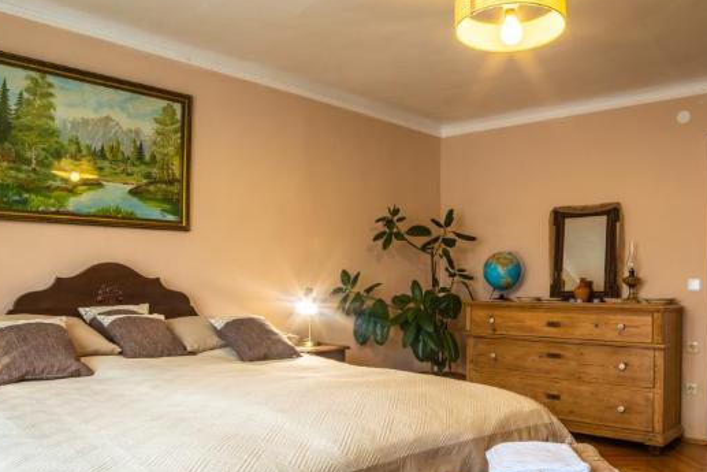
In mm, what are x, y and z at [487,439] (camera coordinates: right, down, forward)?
(446, 675, 2003)

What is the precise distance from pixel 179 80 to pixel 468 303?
2.55 meters

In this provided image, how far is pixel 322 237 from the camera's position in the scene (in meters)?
4.63

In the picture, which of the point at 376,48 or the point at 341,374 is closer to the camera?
the point at 341,374

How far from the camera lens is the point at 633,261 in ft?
14.6

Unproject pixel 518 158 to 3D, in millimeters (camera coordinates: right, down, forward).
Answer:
(1381, -637, 5149)

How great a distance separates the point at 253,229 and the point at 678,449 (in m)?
3.15

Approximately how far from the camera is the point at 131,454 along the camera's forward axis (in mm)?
1504

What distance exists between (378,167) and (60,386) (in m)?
3.21

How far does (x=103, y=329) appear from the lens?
3.22m

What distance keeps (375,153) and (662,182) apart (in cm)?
216

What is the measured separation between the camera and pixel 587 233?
4.69 meters

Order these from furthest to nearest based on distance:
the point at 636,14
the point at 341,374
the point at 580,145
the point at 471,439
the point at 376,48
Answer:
the point at 580,145
the point at 376,48
the point at 636,14
the point at 341,374
the point at 471,439

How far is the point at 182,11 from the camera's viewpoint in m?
3.38

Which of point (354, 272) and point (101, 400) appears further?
point (354, 272)

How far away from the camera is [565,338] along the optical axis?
4150 mm

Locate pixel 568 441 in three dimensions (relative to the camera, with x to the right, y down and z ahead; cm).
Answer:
(80, 76, 223)

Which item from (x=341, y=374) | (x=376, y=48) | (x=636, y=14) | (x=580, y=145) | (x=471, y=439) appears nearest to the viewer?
(x=471, y=439)

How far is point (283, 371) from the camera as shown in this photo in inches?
107

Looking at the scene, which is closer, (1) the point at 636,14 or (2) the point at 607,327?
(1) the point at 636,14

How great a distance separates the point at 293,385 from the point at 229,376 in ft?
1.10

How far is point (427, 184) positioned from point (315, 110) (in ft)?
4.50

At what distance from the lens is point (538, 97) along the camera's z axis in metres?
4.71
